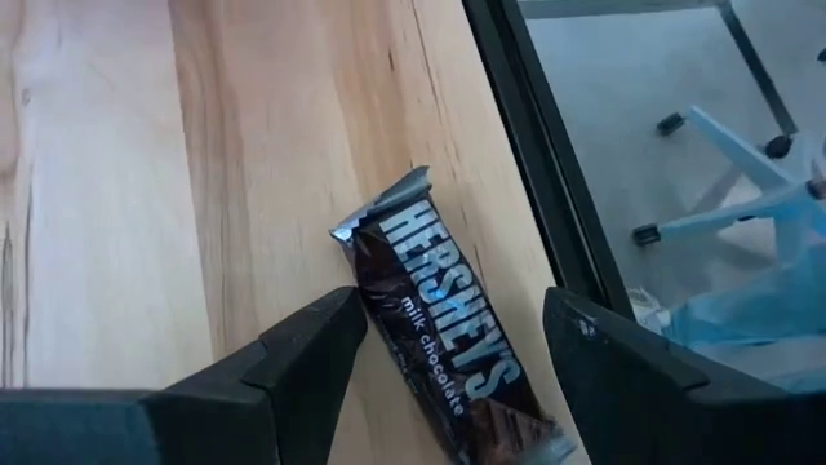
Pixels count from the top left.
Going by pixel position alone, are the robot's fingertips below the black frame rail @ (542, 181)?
Yes.
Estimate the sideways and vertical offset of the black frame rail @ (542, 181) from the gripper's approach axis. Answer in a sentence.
To line the gripper up with the black frame rail @ (542, 181) in its own frame, it should move 3.0 cm right and 2.6 cm up.
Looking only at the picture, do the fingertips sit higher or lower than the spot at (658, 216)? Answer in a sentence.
The fingertips are lower in the picture.
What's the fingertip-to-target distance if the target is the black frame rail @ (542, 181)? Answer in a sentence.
From the end effector fingertips to the black frame rail @ (542, 181) it is 5.3 cm.
